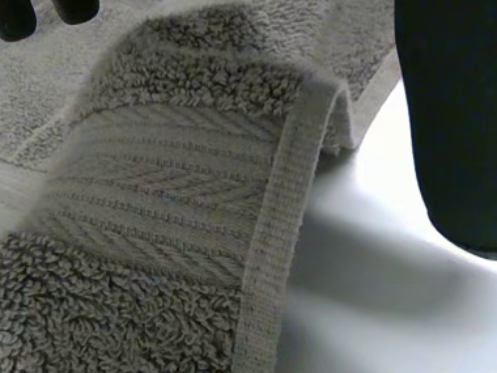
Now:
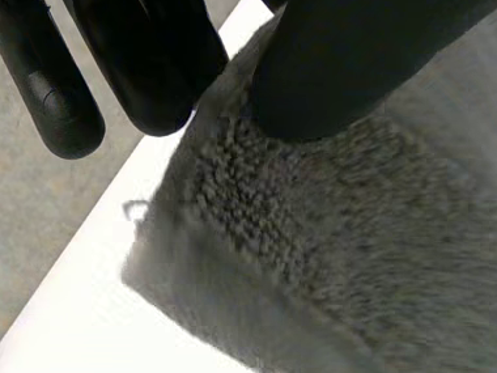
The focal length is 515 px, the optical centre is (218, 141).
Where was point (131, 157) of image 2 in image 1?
out of view
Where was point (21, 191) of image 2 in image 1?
out of view
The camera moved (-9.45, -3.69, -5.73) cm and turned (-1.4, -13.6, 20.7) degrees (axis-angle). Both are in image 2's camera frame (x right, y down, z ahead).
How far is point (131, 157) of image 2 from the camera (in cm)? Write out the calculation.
In image 1: out of view, so can't triangulate
Depth by eye ≈ 74.7 cm
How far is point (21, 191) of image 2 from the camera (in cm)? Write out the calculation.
In image 1: out of view, so can't triangulate
Depth by eye ≈ 69.8 cm
